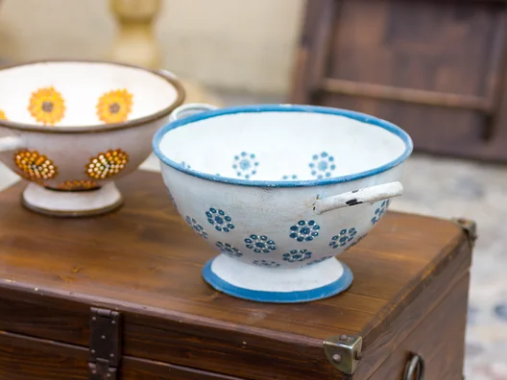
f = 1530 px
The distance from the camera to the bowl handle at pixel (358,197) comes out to 1.36 m.
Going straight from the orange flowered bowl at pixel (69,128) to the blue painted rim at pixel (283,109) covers 0.22 m.
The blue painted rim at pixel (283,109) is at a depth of 1.57 m.
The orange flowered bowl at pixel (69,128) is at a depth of 1.56 m.
